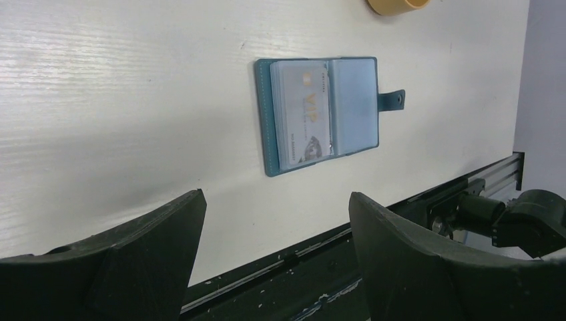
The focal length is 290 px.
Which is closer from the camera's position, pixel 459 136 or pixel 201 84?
pixel 201 84

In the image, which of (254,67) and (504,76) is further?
(504,76)

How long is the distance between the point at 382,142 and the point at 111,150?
29.4 centimetres

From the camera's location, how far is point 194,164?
23.0 centimetres

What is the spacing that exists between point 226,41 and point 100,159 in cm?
12.8

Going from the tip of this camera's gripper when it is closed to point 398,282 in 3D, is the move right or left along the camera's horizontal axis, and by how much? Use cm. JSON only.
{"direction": "right", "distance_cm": 3.7}

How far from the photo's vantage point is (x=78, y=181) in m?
0.187

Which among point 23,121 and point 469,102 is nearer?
point 23,121

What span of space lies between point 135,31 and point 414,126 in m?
0.351

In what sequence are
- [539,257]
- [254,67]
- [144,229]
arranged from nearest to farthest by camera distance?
[144,229], [254,67], [539,257]

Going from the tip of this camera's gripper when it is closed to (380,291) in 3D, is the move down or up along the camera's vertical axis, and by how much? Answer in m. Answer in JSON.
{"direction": "down", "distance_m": 0.027}

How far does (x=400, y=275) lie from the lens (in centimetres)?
8.1

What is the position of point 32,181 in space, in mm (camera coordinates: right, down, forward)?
(-154, 11, 173)

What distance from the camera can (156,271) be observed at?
9.4 cm

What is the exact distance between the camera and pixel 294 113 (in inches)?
10.35

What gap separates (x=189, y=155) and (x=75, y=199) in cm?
7.9

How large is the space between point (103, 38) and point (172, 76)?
0.047m

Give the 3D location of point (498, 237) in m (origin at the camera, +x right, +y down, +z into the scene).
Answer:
(0.320, 0.110, 0.432)

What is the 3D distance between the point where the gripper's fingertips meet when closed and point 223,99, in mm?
120

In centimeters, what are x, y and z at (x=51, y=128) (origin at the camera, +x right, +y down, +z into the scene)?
(-14.4, -2.2, 17.5)

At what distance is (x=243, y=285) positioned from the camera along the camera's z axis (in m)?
0.277

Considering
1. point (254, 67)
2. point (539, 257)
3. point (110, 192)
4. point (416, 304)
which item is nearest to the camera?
point (416, 304)

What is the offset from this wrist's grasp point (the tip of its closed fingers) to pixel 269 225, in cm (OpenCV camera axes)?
(-1.2, 4.3, 13.2)

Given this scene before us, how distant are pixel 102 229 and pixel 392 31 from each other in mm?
356

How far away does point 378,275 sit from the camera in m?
0.101

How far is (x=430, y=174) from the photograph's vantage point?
1.460ft

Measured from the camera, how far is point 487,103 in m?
0.529
